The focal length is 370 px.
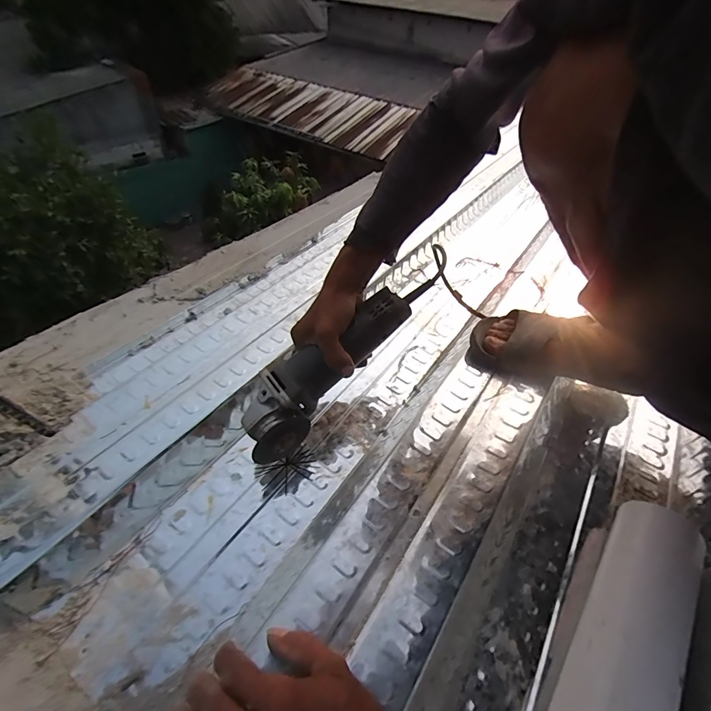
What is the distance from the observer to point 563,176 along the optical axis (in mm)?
265

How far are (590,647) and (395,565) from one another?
0.172 metres

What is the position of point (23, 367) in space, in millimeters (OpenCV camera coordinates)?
(-480, 17, 540)

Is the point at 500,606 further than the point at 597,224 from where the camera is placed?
Yes

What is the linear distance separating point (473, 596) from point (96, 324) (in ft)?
2.206

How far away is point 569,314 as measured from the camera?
715 millimetres

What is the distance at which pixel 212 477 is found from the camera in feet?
1.497

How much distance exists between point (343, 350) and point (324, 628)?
26.5cm

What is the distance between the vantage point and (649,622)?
323mm

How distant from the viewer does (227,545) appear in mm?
402

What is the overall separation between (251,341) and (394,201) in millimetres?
280

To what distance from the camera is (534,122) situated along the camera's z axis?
264 mm

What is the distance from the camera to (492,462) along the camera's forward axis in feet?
1.456

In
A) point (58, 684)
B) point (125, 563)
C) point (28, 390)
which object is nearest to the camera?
point (58, 684)

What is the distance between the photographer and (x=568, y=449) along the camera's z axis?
0.516 m

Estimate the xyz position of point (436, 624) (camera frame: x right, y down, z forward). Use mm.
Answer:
(71, 239, 331)

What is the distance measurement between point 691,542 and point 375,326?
391 millimetres

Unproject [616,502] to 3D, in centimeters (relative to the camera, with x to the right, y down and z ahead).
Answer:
(31.9, 18.0, 45.7)

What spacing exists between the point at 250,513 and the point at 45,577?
7.51 inches

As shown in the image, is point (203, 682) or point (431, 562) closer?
point (203, 682)

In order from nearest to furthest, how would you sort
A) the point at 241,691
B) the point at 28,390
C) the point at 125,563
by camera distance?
the point at 241,691, the point at 125,563, the point at 28,390

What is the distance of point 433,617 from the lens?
33.5 centimetres

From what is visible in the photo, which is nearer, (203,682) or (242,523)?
(203,682)
